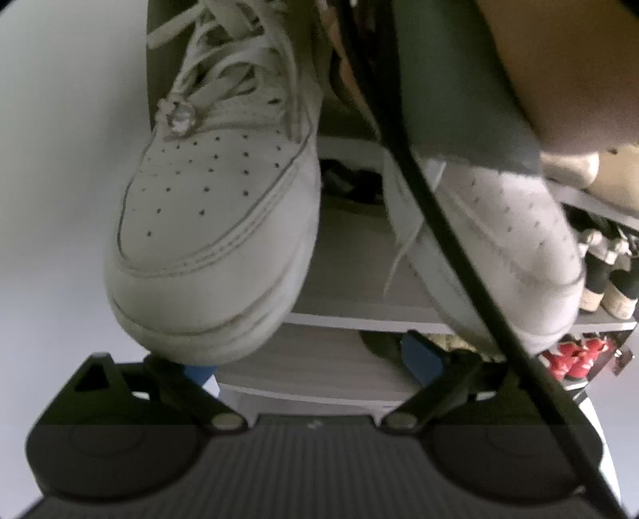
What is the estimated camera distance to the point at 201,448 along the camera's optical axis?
4.9cm

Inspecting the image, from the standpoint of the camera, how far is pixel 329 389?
422 millimetres

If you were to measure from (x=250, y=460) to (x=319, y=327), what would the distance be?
469 mm

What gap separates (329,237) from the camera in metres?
0.430

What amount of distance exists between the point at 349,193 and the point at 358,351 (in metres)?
0.270

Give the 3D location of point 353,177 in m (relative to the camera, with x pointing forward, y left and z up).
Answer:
(0.506, -0.061, 0.153)

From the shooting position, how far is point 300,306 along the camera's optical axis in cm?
32.1

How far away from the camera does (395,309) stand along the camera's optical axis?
0.323 meters

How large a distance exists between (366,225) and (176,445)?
0.441 m

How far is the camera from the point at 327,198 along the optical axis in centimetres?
50.8

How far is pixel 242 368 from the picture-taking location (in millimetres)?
438

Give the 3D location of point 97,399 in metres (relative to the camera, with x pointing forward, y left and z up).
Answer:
(0.057, 0.059, -0.036)

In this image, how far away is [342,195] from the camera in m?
0.510

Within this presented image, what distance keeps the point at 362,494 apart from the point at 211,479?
0.089 feet

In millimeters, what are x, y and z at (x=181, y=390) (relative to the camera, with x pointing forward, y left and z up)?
(73, 39, -36)

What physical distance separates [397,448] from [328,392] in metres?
0.398

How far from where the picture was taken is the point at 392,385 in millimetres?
429
